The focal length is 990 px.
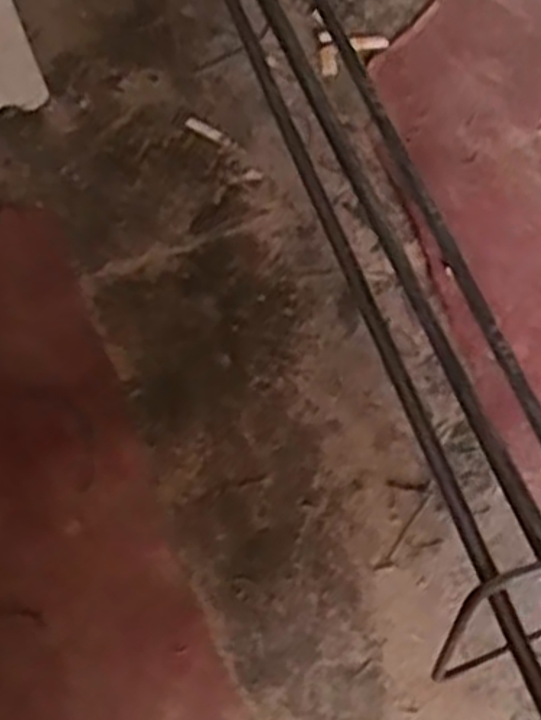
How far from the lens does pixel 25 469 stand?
0.612 metres

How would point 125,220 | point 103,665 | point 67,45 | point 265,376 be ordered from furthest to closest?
point 67,45
point 125,220
point 265,376
point 103,665

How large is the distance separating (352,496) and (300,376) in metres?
0.087

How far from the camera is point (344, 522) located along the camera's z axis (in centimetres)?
58.7

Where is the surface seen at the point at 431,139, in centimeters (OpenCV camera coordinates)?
(11.7, -16.0, 71.5)

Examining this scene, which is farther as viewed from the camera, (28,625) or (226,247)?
(226,247)

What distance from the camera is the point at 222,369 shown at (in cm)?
63.6

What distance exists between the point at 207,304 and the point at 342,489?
156 mm

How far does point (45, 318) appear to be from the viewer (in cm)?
66.1

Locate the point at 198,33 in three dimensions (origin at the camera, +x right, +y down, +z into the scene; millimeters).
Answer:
(-55, -255, 787)

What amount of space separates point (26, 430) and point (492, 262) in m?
0.318

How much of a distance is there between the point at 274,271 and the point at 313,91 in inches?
8.29

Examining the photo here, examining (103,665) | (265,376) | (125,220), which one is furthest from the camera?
(125,220)

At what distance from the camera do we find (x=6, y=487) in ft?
1.993

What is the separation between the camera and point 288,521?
0.589m

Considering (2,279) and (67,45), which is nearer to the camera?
(2,279)

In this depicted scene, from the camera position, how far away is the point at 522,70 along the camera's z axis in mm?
743

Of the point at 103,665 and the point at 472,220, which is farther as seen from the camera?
the point at 472,220

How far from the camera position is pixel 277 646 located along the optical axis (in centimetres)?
55.7

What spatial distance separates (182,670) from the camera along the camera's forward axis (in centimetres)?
55.5

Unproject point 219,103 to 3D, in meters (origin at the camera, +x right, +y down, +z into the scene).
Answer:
(-0.037, -0.190, 0.742)

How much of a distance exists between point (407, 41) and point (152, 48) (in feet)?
0.647

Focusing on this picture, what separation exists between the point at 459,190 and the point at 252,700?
1.201 ft
